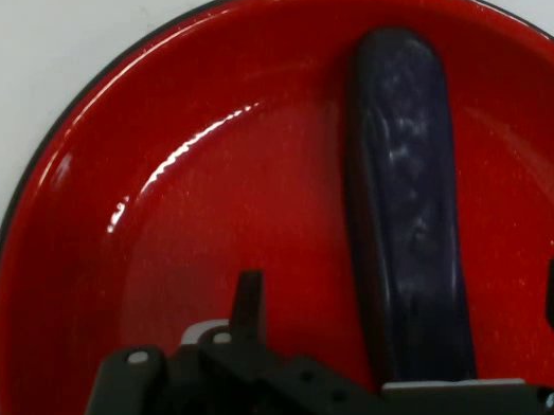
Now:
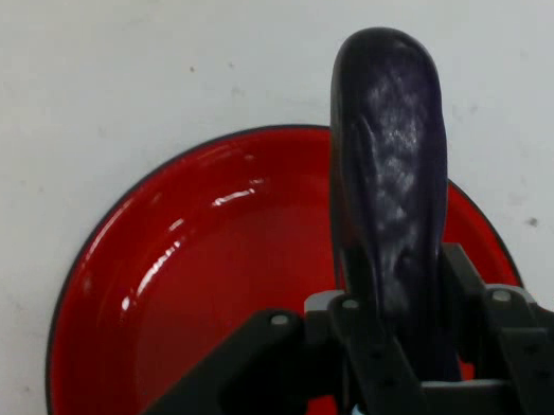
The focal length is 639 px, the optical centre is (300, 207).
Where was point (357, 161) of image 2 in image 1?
moved
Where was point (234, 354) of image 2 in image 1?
on the gripper
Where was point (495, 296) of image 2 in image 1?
on the gripper
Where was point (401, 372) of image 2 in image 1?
on the gripper
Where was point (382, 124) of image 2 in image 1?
moved
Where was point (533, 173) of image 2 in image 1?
out of view
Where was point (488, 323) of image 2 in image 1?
on the gripper
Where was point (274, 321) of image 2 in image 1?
on the gripper
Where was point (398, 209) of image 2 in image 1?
moved
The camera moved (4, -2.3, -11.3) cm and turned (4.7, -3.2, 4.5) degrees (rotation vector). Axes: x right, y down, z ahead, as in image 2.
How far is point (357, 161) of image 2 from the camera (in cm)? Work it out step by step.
Match in image 1: it moved, so can't triangulate
Depth: about 18.3 cm
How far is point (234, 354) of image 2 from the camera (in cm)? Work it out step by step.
Match in image 1: it moves with the camera, so can't triangulate
Depth: about 13.1 cm
